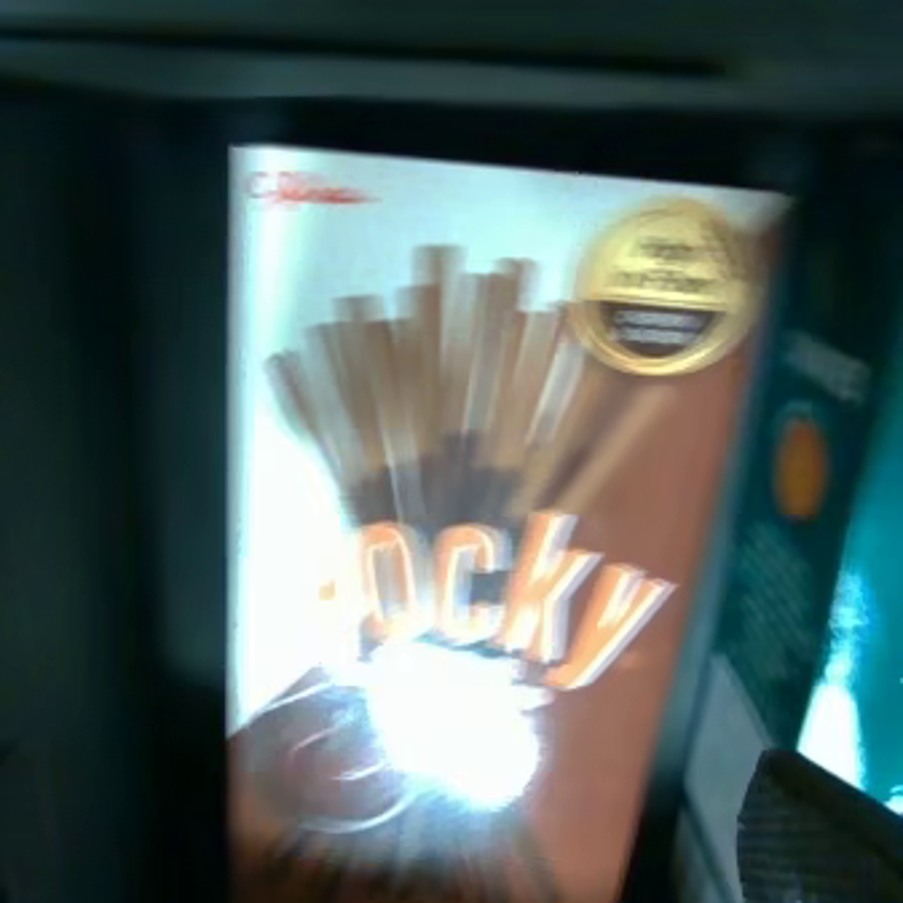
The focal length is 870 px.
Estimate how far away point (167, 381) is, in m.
0.154
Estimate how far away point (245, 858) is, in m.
0.171
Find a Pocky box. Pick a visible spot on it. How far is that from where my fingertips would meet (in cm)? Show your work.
Where the fingertips would meet: pixel (380, 791), depth ≈ 9.5 cm
Pocky box: pixel (494, 333), depth ≈ 12.9 cm
Ahead = object depth − fingertip depth = 12.9 − 9.5 = 3.4 cm
Right of the fingertips ≈ 1.7 cm
Down from the fingertips ≈ -5.6 cm
Distance = √(ahead² + right² + down²) = √(3.4² + 1.7² + (-5.6)²) = 6.8 cm
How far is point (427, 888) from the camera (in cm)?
17.0
